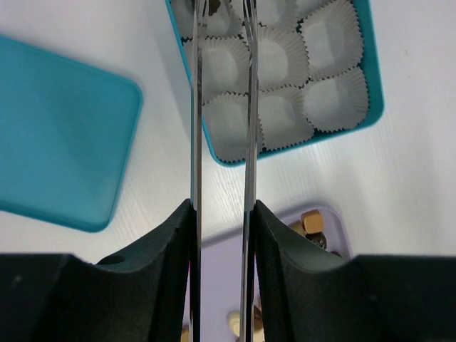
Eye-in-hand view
[request] Where would the white paper cup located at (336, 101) be in the camera's coordinate system (x forward, y left, z up)? Give x, y, z in cm.
[reply] 32.7, -12.7, 8.3
